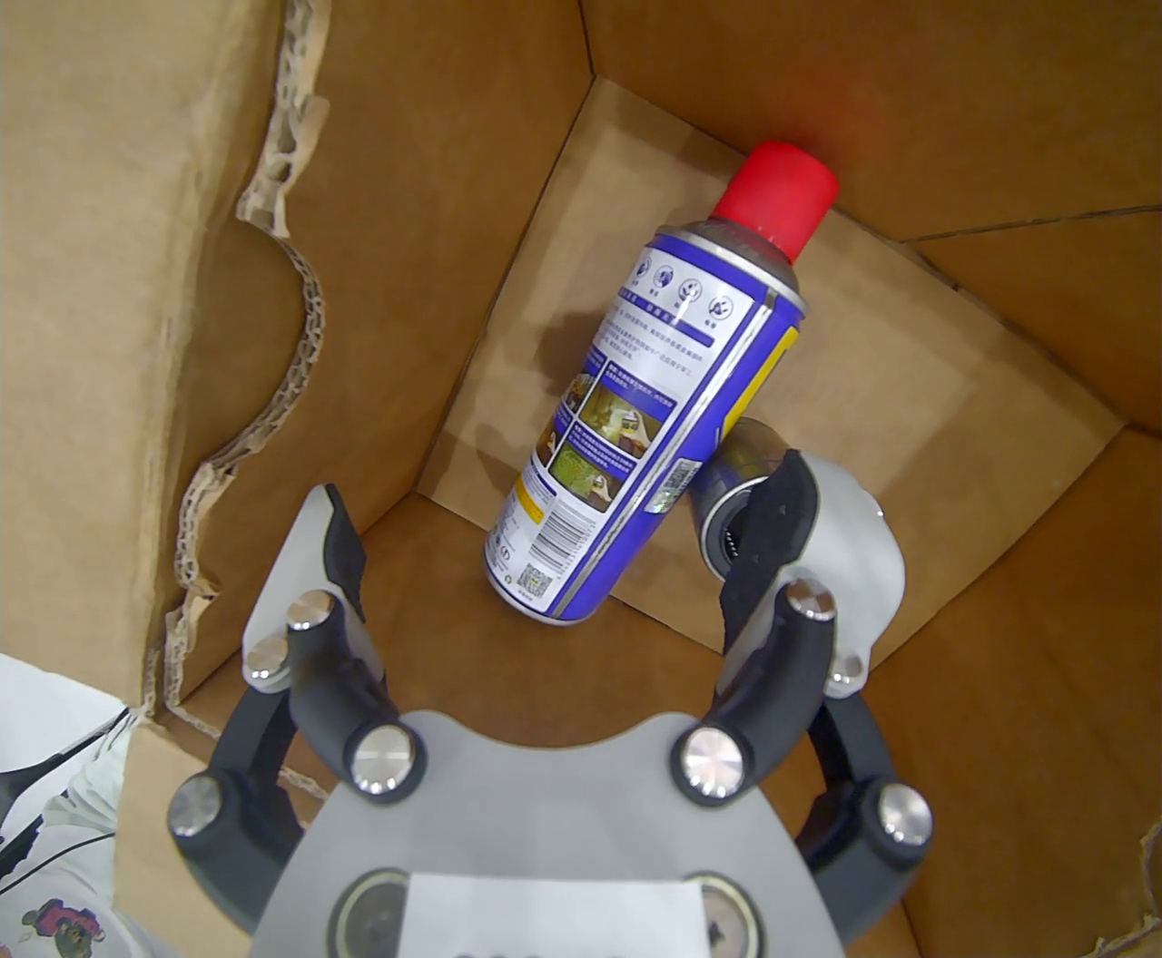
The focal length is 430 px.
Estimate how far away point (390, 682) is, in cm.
14.5
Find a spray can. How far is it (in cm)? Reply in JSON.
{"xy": [708, 310], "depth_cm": 13.1}
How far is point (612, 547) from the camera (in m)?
0.170
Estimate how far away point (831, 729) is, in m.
0.073
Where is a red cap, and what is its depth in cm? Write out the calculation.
Pixel: (781, 194)
Endpoints: (738, 171), (820, 221)
Size in pixels = sqrt((820 - 738)**2 + (221 - 171)**2) = 96 px
Real size ~ 3.2 cm
Depth = focal length * real size / size in pixels = 430 * 3.2 / 96 = 14.3 cm
